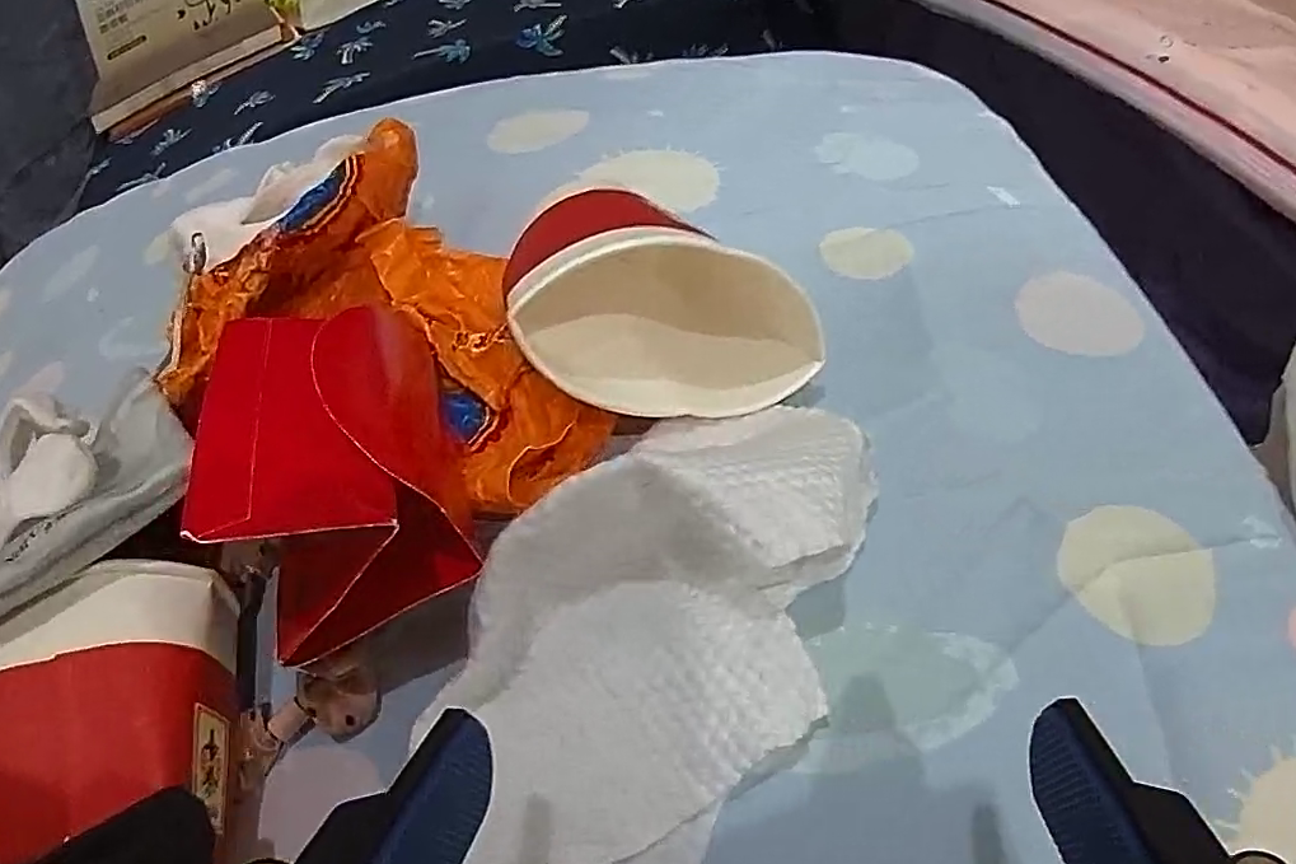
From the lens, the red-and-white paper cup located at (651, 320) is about 19.2 centimetres away.
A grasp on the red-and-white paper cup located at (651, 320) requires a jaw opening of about 4.8 centimetres.
